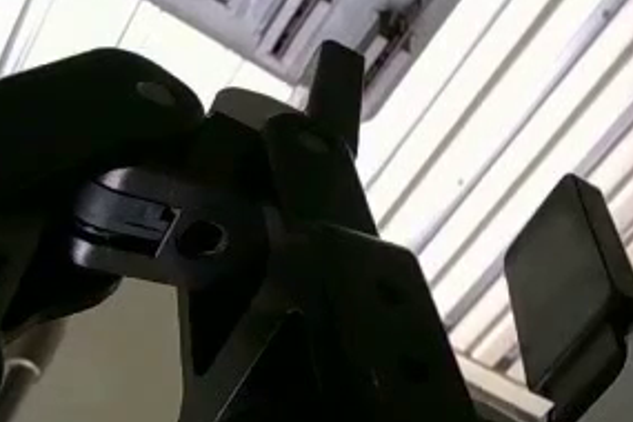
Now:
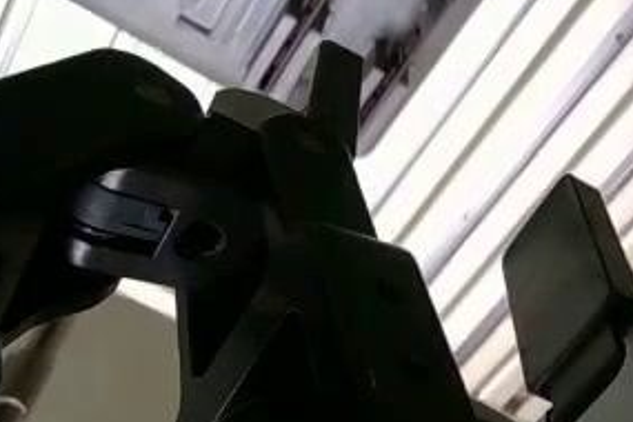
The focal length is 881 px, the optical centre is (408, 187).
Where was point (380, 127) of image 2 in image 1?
[384, 92]
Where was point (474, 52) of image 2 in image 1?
[471, 24]
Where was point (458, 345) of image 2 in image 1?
[453, 304]
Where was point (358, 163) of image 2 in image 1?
[362, 128]
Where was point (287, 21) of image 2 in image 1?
out of view
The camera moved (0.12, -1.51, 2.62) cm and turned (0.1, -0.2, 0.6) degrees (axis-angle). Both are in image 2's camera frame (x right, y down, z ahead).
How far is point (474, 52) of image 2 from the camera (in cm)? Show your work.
Same point in image 1: (471, 24)
Lens distortion: small
Without the rotation = (471, 24) rotated by (-0.1, 0.2, -0.6) degrees = (472, 25)
Disparity in y = 25 − 52 = -27 px
Pixels from centre = 25 − 187 = -162 px
Depth = (focal length × move down − pixels from centre × move ahead) ÷ disparity = (881 × (-1.51) − (-162) × 2.62) ÷ (-27) = (-1330.31 − (-424.44)) ÷ (-27) = -905.87 ÷ (-27) = 33.6 cm
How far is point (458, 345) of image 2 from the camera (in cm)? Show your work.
Same point in image 1: (453, 304)
Lens distortion: small
Without the rotation = (453, 304) rotated by (-0.1, 0.2, -0.6) degrees = (457, 305)
Disparity in y = 305 − 345 = -40 px
Pixels from centre = 305 − 187 = 118 px
Depth = (focal length × move down − pixels from centre × move ahead) ÷ disparity = (881 × (-1.51) − 118 × 2.62) ÷ (-40) = (-1330.31 − 309.16) ÷ (-40) = -1639.47 ÷ (-40) = 41.0 cm
